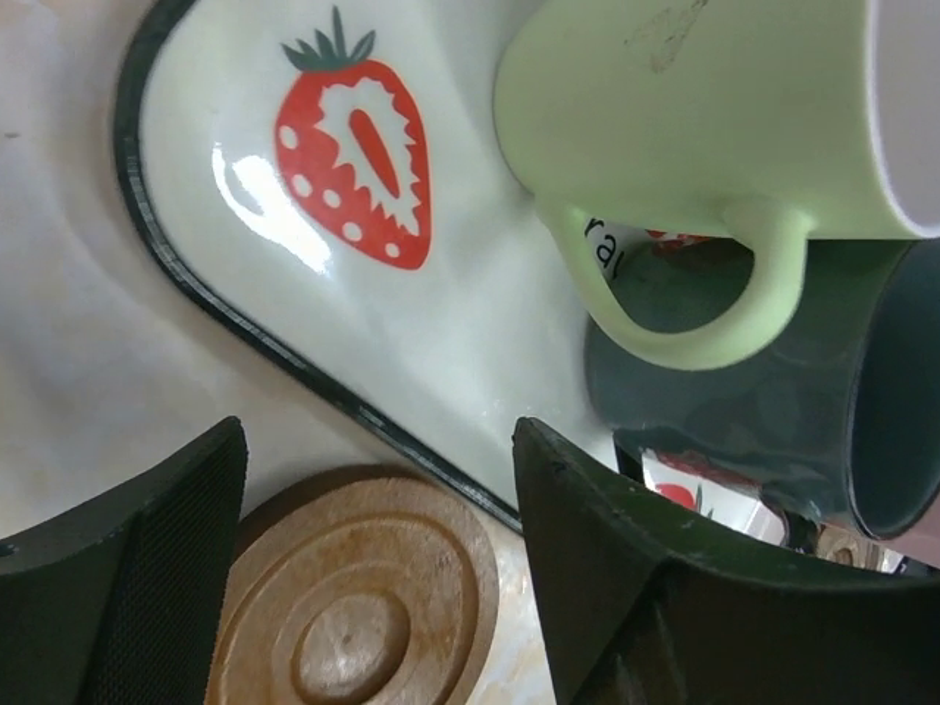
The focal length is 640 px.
Input: fingertips—the dark green mug distance?
Output: 114 mm.
Input: How far must the end effector move forward until its tips are level with the strawberry-print tray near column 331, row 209?
Output: About 58 mm.
Input: Determine the left-right offset of the strawberry-print tray from the fingertips.
Output: Probably 13 mm to the left.
